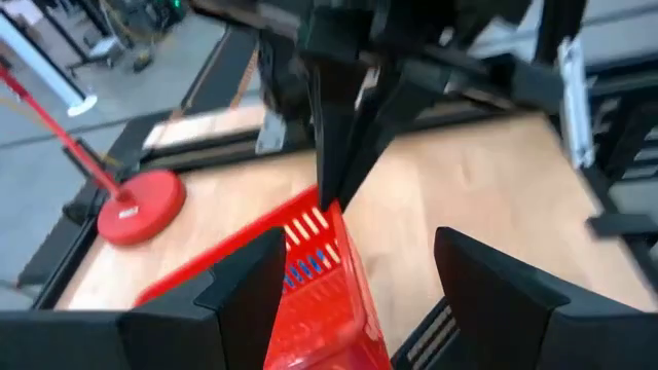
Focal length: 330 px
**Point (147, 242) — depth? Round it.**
About 51 cm

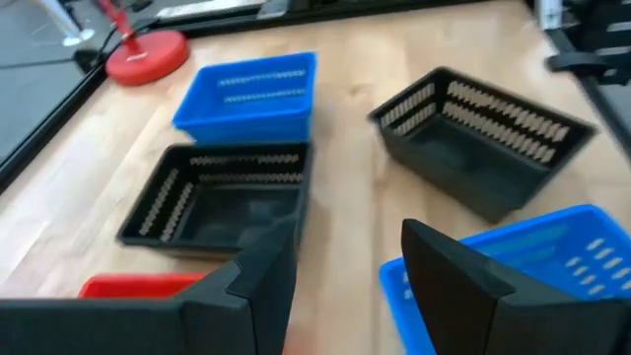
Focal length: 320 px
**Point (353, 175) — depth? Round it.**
About 34 cm

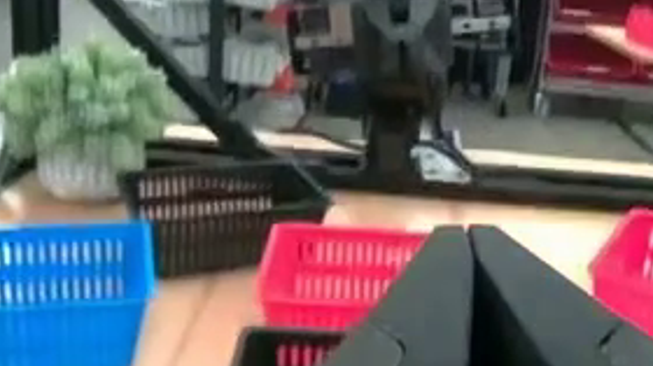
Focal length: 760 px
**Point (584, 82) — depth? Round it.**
About 440 cm

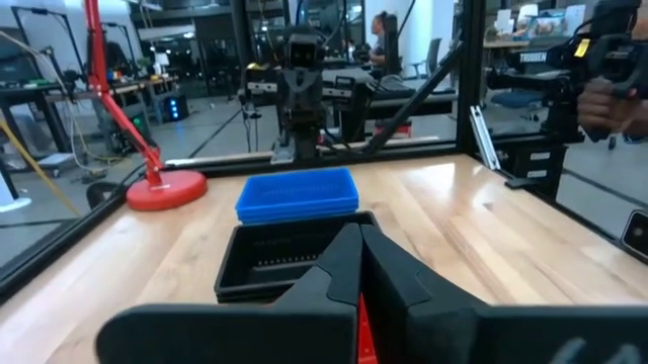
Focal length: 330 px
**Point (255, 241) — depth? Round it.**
About 37 cm

